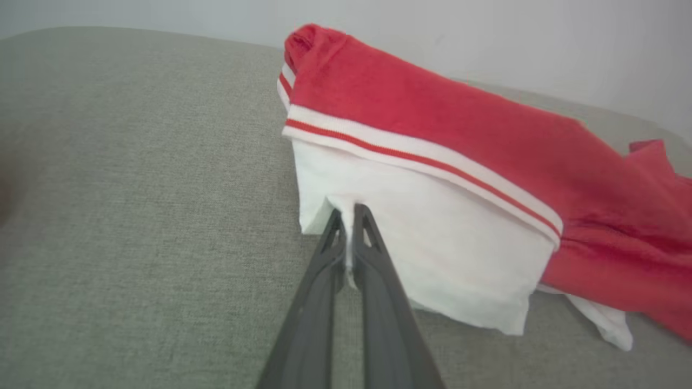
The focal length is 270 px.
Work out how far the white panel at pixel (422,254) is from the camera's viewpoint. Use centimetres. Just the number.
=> 13.2
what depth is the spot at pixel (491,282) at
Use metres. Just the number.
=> 0.132
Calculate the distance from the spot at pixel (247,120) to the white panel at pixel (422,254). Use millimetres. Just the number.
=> 176
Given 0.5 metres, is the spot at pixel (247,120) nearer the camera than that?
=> Yes.
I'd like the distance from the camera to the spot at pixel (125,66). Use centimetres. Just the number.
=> 24.4
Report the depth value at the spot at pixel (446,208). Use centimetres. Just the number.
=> 14.3
